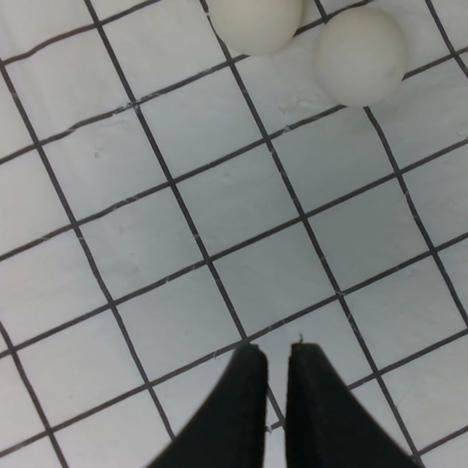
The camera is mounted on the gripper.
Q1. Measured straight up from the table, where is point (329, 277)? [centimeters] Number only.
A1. 0

